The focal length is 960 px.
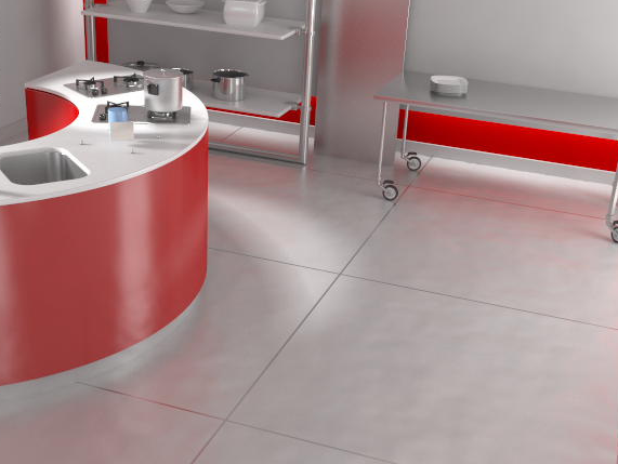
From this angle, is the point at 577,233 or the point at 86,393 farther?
the point at 577,233

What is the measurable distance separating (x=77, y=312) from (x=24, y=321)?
22 centimetres

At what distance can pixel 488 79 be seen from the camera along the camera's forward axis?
642cm

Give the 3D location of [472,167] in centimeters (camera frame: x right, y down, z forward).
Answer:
(116, -46, 688)

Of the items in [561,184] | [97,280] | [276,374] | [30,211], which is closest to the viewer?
[30,211]

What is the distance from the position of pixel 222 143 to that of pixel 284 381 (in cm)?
310

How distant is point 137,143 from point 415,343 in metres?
1.57

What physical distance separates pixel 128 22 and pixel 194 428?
13.9ft

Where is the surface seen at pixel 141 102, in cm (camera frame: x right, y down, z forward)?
(-83, -64, 479)

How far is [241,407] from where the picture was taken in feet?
12.8

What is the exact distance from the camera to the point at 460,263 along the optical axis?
5341 millimetres

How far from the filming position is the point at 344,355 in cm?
434

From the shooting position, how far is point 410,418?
3908 mm

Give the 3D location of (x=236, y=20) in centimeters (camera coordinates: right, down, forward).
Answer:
(-48, -140, 640)

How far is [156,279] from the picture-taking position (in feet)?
13.6

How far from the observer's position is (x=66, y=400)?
3.89 m

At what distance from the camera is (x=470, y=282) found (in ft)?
16.8

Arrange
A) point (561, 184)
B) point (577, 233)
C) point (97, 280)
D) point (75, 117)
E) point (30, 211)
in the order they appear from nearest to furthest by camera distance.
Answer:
1. point (30, 211)
2. point (97, 280)
3. point (75, 117)
4. point (577, 233)
5. point (561, 184)

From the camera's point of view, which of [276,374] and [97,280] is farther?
[276,374]

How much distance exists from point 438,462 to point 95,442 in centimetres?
132

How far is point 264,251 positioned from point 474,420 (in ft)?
6.00

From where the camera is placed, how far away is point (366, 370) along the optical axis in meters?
4.23

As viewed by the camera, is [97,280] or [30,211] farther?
[97,280]
